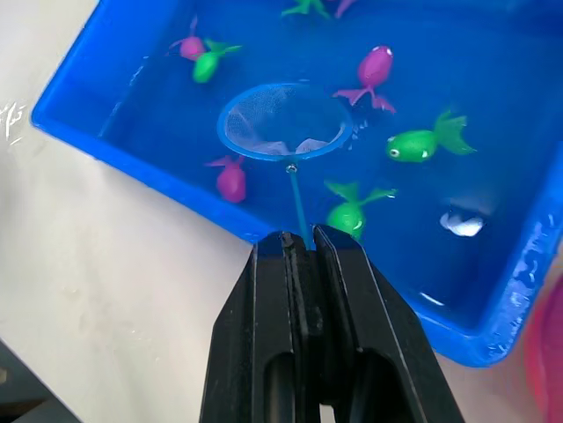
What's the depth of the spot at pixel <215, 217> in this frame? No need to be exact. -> 6 in
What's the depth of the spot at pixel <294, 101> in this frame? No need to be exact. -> 8 in
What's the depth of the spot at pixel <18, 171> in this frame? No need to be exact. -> 13 in
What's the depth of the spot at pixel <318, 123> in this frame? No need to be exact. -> 8 in
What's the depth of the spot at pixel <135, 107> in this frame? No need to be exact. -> 10 in
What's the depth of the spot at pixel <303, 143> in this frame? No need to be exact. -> 8 in
